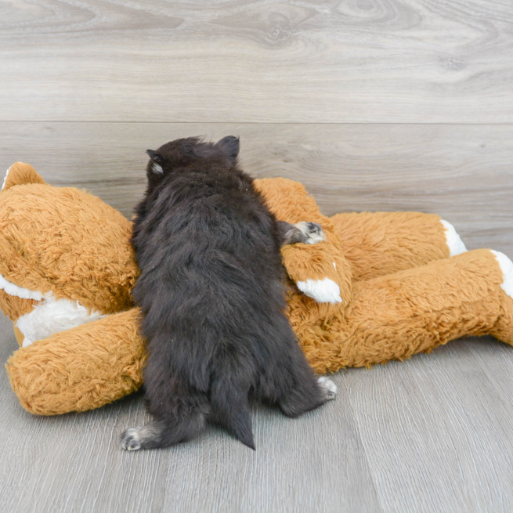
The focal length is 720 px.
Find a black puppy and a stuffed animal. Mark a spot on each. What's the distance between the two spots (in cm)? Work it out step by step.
Black puppy: pixel (214, 299), depth ≈ 63.3 cm
Stuffed animal: pixel (326, 288), depth ≈ 69.5 cm
Offset in the image plane ≈ 10.4 cm
Depth offset = 69.5 − 63.3 = 6.2 cm
Total distance = √(offset in the image plane² + depth offset²) = √(10.4² + 6.2²) = 12.1 cm
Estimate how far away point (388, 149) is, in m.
0.864
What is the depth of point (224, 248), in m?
0.656
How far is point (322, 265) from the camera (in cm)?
70.3
